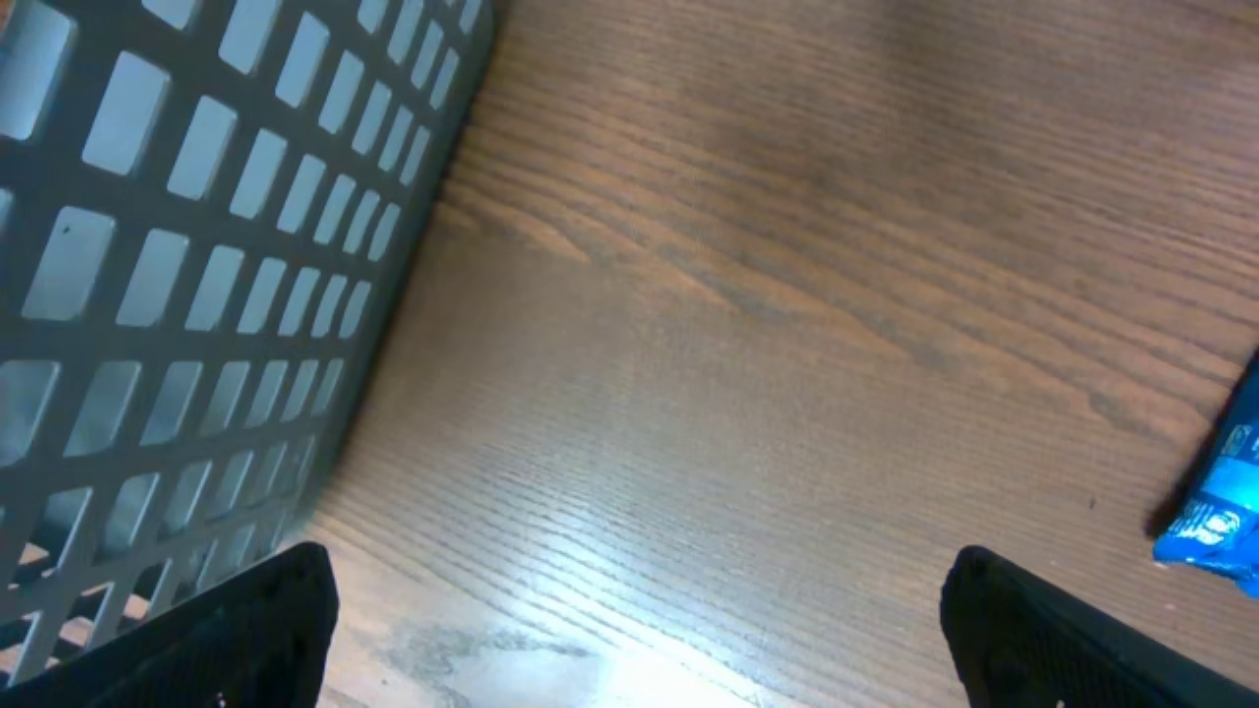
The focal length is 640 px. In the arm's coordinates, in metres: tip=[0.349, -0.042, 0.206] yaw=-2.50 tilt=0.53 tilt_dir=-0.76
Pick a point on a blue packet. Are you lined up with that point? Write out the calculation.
Blue packet: at (1208, 541)
Spot straight below the gripper: (676, 453)
Gap right in the image ≈ 0.225 m
Gap up in the image ≈ -0.032 m
Image right, in the arm's axes = (cos(yaw), sin(yaw)) = (cos(-2.50), sin(-2.50)) = (-0.801, -0.598)
Image up, in the arm's axes = (-sin(yaw), cos(yaw)) = (0.598, -0.801)
Move = gap right × image right + gap up × image up = 0.225 × (-0.801, -0.598) + (-0.032) × (0.598, -0.801) = (-0.199, -0.109) m
Goal = tip + move = (0.349, -0.042) + (-0.199, -0.109) = (0.150, -0.151) m
Length of the move = √((-0.199)² + (-0.109)²) = 0.227 m
Lined up (within 0.02 m)? 0.227 ≥ 0.02, so no
